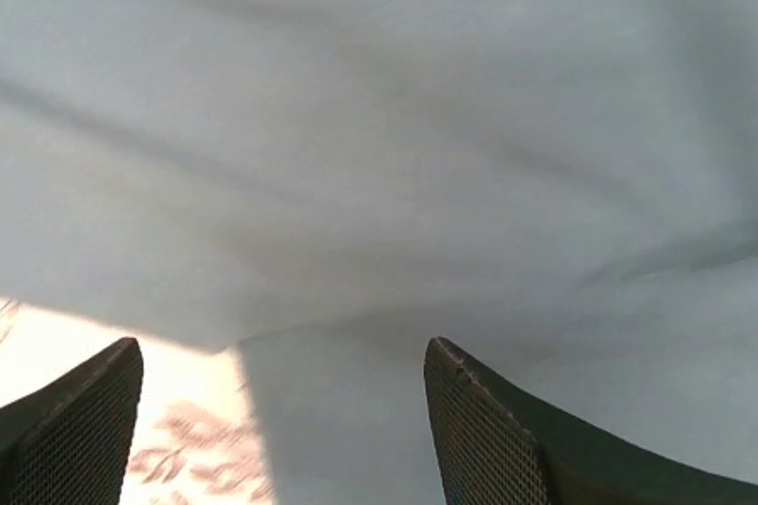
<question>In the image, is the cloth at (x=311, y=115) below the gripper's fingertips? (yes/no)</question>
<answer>no</answer>
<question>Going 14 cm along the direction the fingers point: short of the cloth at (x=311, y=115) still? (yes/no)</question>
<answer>no</answer>
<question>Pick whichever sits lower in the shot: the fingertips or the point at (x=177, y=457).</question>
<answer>the point at (x=177, y=457)</answer>
